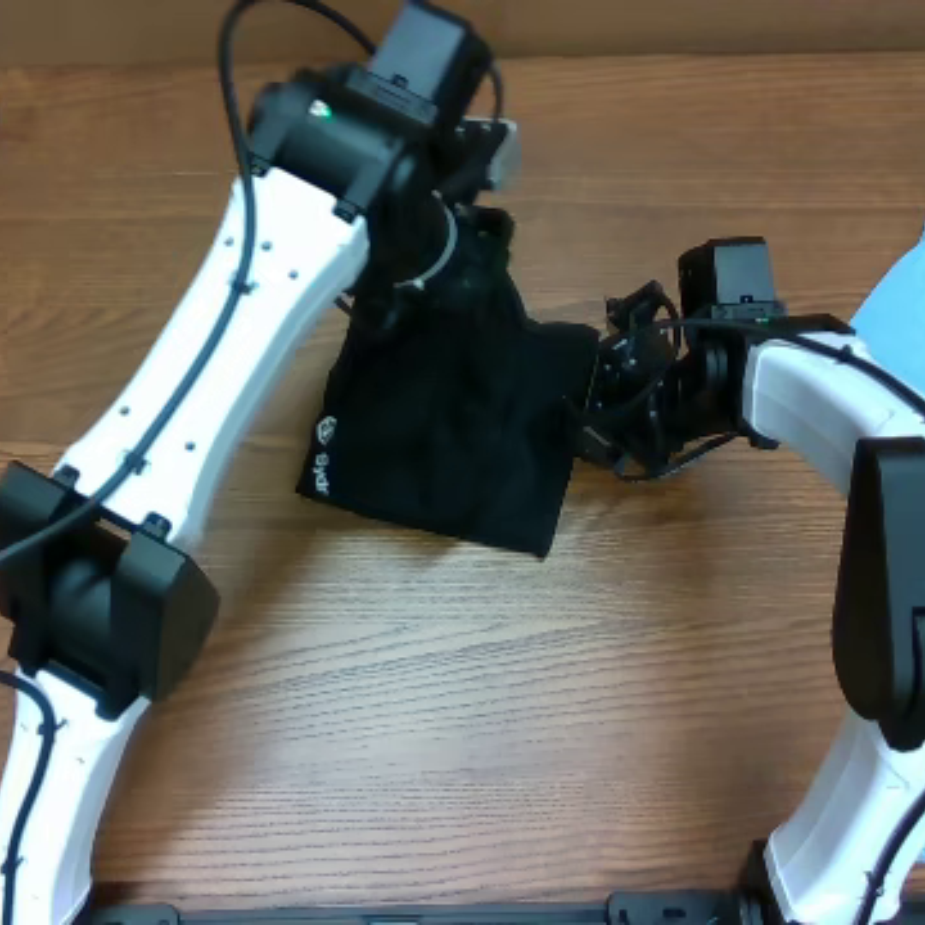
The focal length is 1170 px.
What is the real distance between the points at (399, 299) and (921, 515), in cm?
32.7
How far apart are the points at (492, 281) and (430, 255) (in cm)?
4.2
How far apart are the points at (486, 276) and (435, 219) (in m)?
0.052
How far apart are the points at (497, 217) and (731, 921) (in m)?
0.450
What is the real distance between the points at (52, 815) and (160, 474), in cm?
22.1
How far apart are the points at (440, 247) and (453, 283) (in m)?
0.031
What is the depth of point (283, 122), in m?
0.547
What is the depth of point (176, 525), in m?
0.501
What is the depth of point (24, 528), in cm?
50.0
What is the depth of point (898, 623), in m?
0.498
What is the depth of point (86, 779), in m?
0.603
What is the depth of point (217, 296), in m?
0.524
